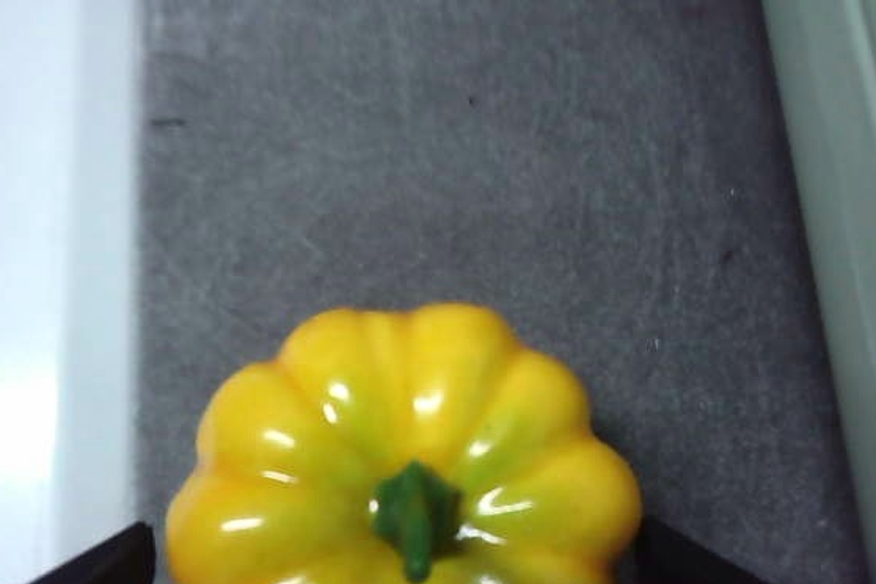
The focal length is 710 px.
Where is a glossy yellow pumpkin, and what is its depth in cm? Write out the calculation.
Position in the image: (397, 526)
Opposite edges: (167, 529), (636, 529)
Size in pixels = 636 − 167 = 469 px
Actual size ≈ 7.4 cm
Distance = focal length × actual size / size in pixels = 710 × 7.4 / 469 = 11.2 cm
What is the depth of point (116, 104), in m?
0.185
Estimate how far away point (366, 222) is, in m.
0.175
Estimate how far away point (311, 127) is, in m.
0.181
